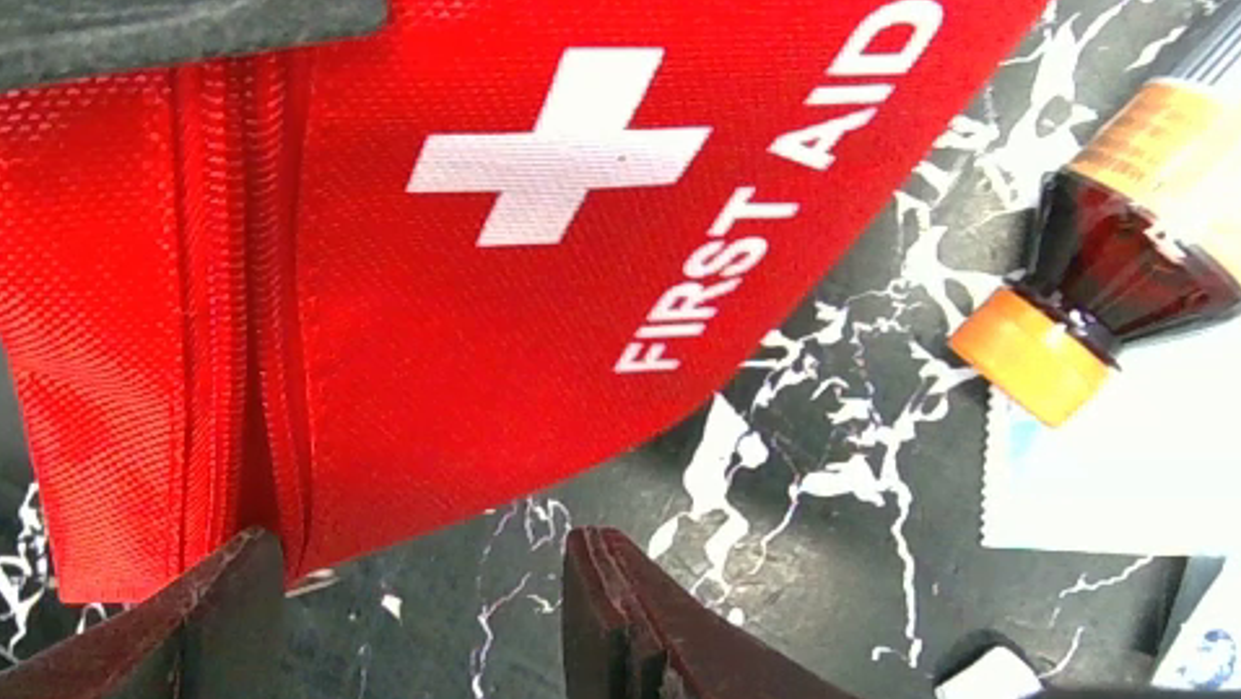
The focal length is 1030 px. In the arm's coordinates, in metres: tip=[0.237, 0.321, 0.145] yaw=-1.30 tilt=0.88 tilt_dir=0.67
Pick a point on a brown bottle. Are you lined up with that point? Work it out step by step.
Brown bottle: at (1177, 219)
Going straight down, the gripper lands at: (642, 457)
Gap right in the picture ≈ 0.108 m
Gap up in the picture ≈ 0.052 m
Picture right, in the arm's axes = (cos(yaw), sin(yaw)) = (cos(-1.30), sin(-1.30)) = (0.267, -0.964)
Picture up, in the arm's axes = (-sin(yaw), cos(yaw)) = (0.964, 0.267)
Move = gap right * picture right + gap up * picture up = 0.108 * (0.267, -0.964) + 0.052 * (0.964, 0.267) = (0.079, -0.090) m
New position = tip + move = (0.237, 0.321) + (0.079, -0.090) = (0.316, 0.231) m
Length of the move = sqrt(0.079^2 + (-0.090)^2) = 0.120 m
Lined up (within 0.02 m)? 0.120 >= 0.02, so no
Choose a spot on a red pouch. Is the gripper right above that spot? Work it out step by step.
Red pouch: at (338, 297)
Going straight down, the gripper lands at: (642, 457)
Gap right in the picture ≈ 0.001 m
Gap up in the picture ≈ 0.034 m
Picture right, in the arm's axes = (cos(yaw), sin(yaw)) = (cos(-1.30), sin(-1.30)) = (0.267, -0.964)
Picture up, in the arm's axes = (-sin(yaw), cos(yaw)) = (0.964, 0.267)
Move = gap right * picture right + gap up * picture up = 0.001 * (0.267, -0.964) + 0.034 * (0.964, 0.267) = (0.033, 0.008) m
New position = tip + move = (0.237, 0.321) + (0.033, 0.008) = (0.270, 0.329) m
Length of the move = sqrt(0.033^2 + 0.008^2) = 0.034 m
Lined up (within 0.02 m)? 0.034 >= 0.02, so no
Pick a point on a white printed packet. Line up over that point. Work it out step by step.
White printed packet: at (1182, 461)
Going straight down, the gripper lands at: (642, 457)
Gap right in the picture ≈ 0.119 m
Gap up in the picture ≈ 0.004 m
Picture right, in the arm's axes = (cos(yaw), sin(yaw)) = (cos(-1.30), sin(-1.30)) = (0.267, -0.964)
Picture up, in the arm's axes = (-sin(yaw), cos(yaw)) = (0.964, 0.267)
Move = gap right * picture right + gap up * picture up = 0.119 * (0.267, -0.964) + 0.004 * (0.964, 0.267) = (0.036, -0.114) m
New position = tip + move = (0.237, 0.321) + (0.036, -0.114) = (0.273, 0.207) m
Length of the move = sqrt(0.036^2 + (-0.114)^2) = 0.120 m
Lined up before the move (within 0.02 m)? 0.120 >= 0.02, so no
